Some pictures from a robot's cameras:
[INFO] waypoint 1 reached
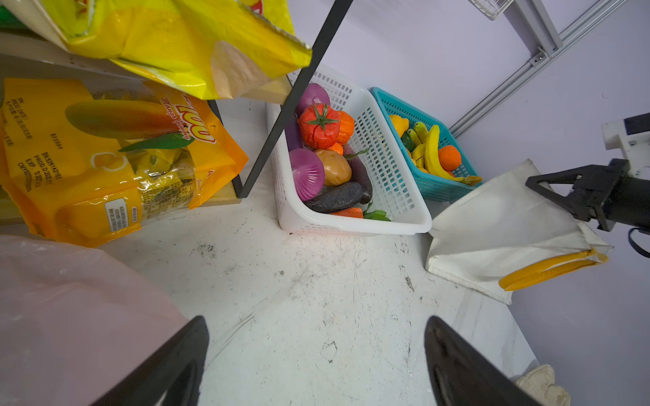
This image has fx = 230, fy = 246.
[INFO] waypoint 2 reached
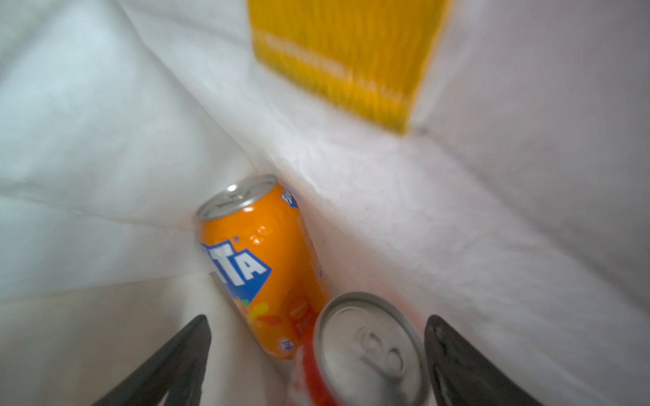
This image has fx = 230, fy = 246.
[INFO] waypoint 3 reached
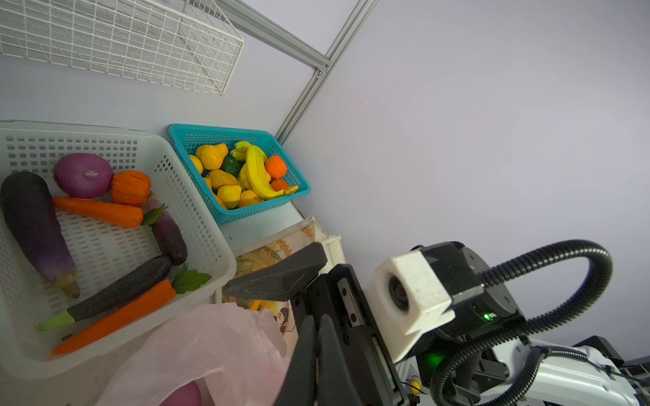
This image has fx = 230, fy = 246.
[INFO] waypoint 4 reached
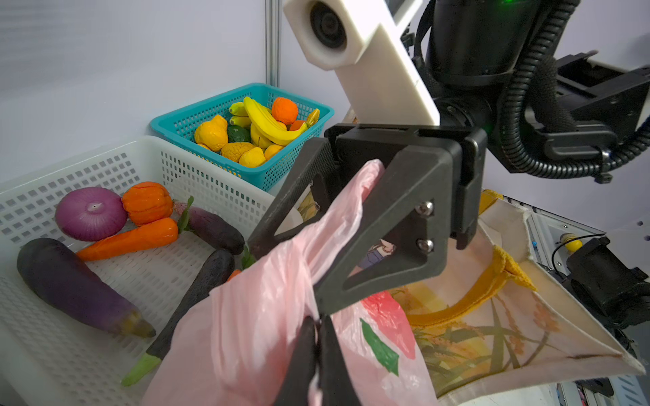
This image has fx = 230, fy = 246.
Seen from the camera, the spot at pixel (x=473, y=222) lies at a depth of 13 centimetres.
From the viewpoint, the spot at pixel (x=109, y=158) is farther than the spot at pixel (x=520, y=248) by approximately 17 centimetres.
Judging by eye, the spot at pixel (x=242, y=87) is 62 centimetres from the camera.
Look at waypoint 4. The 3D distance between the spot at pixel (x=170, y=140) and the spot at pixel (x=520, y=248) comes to 51 centimetres.
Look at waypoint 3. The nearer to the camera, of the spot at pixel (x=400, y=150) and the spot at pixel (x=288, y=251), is the spot at pixel (x=288, y=251).
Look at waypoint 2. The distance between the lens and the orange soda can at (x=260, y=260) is 13 centimetres.
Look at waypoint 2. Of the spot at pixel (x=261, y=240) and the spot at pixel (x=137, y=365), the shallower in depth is the spot at pixel (x=261, y=240).
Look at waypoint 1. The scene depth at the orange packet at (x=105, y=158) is 20 centimetres.
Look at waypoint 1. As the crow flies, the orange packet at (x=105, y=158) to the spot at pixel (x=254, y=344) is 22 centimetres.
